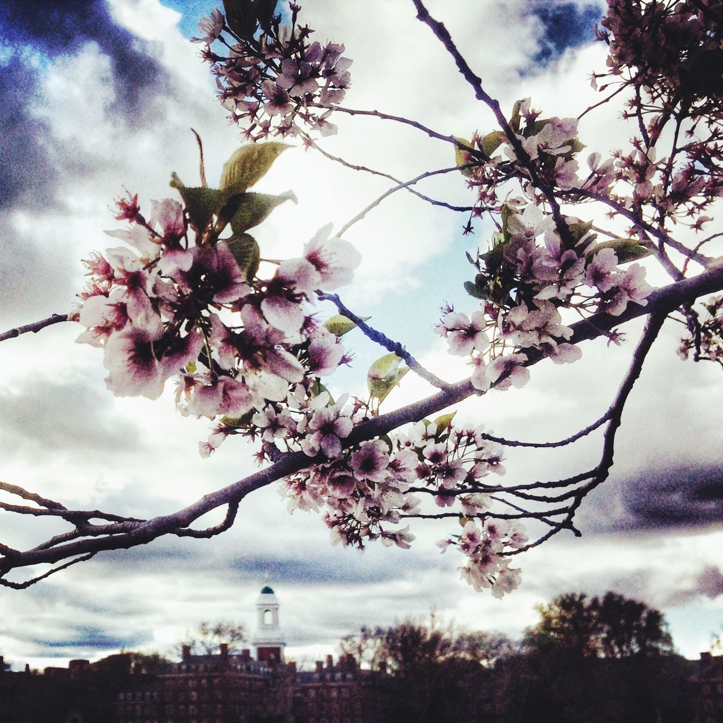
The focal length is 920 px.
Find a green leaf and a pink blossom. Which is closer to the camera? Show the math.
Green leaf: pixel (624, 248), depth ≈ 60.7 cm
Pink blossom: pixel (332, 258), depth ≈ 45.4 cm
Comparison: 45.4 < 60.7
Answer: pink blossom
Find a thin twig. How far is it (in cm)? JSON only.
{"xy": [391, 178], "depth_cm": 67.3}
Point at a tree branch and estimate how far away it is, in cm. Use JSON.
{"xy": [385, 343], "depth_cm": 59.2}
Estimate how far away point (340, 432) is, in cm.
60.0
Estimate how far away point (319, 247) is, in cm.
45.2
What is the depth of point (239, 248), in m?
0.428
